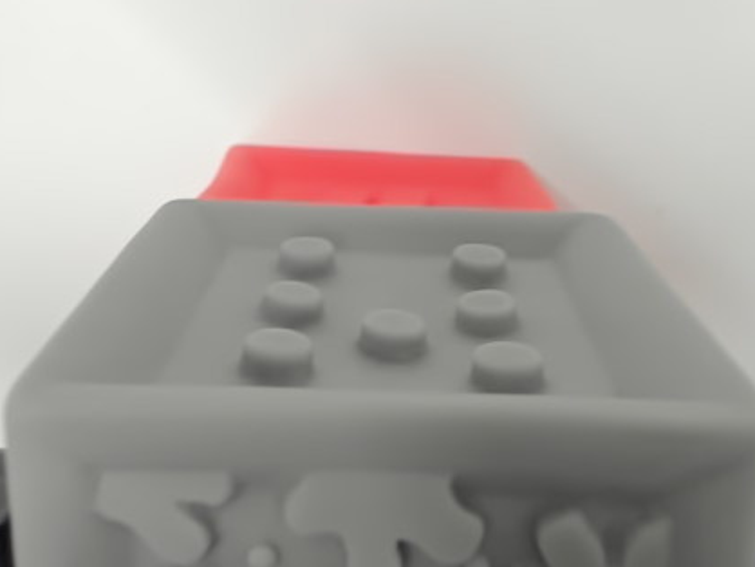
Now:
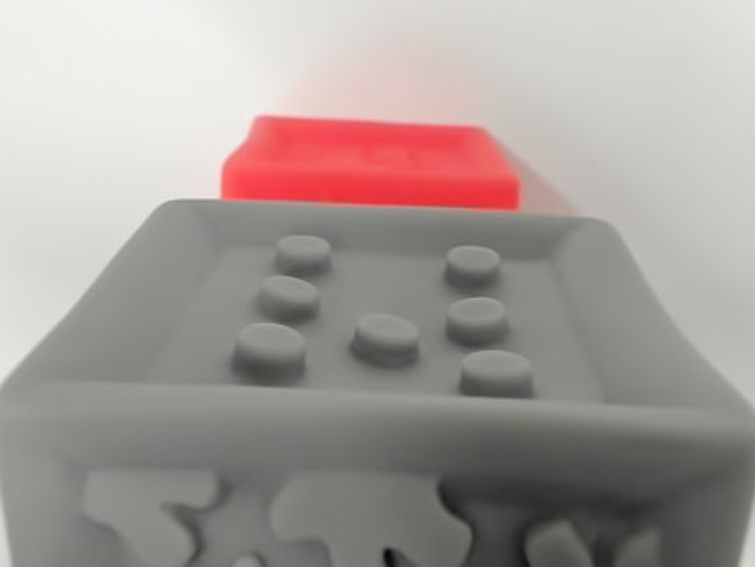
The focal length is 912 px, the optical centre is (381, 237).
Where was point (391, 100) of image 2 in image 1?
[402, 124]
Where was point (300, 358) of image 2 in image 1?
moved
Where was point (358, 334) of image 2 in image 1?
moved
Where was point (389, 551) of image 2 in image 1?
moved
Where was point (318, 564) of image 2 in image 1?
moved
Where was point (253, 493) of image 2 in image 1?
moved
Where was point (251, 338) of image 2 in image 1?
moved
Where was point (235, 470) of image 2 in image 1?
moved
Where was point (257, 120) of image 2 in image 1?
[232, 149]
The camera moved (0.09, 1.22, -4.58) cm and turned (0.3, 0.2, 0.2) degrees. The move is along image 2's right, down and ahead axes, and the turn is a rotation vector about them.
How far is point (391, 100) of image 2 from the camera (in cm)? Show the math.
Match in image 1: (402, 124)
Lens distortion: small
With the camera's turn undone = (402, 124) rotated by (-0.3, -0.2, -0.2) degrees = (398, 129)
Shift in y = 129 - 100 = 29 px
Pixels from centre = 129 - 237 = -108 px
Depth = (focal length * move down - pixels from centre * move ahead) / shift = (912 * 1.22 - (-108) * (-4.58)) / 29 = (1112.64 - 494.64) / 29 = 618 / 29 = 21.3 cm
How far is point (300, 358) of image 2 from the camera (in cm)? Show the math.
Match in image 1: it moved, so can't triangulate
Depth by eye ≈ 7.4 cm
